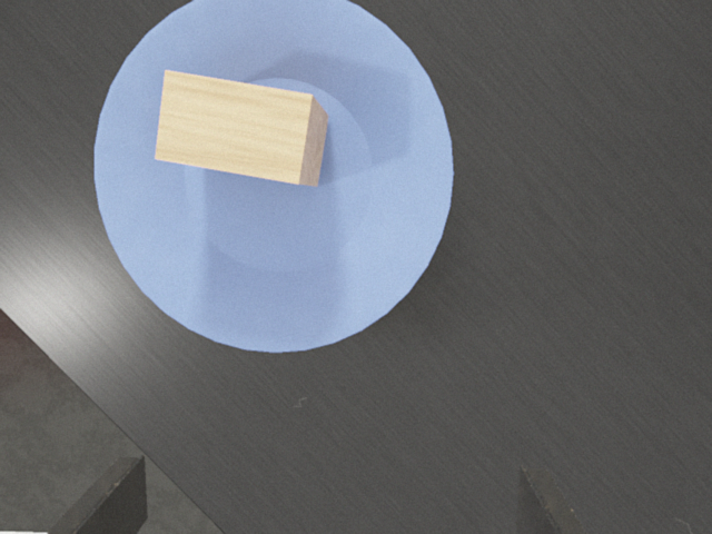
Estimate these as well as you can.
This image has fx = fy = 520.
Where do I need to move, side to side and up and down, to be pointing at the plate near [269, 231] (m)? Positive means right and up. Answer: [-0.039, 0.056]
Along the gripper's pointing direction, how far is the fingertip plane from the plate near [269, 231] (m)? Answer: 0.125
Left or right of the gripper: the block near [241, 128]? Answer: left
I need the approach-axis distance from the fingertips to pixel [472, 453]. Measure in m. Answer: 0.125
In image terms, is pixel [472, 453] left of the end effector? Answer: No.
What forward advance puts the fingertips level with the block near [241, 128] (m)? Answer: 0.076
